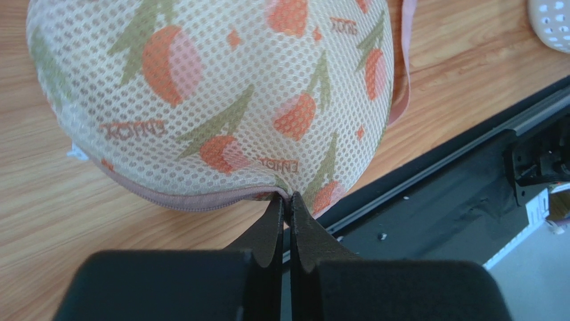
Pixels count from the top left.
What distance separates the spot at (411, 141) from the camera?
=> 0.240 metres
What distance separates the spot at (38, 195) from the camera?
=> 0.139 metres
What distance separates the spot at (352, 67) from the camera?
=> 0.148 metres
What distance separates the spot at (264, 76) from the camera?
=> 0.130 metres
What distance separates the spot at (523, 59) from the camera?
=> 0.292 metres
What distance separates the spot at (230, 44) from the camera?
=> 0.125 metres
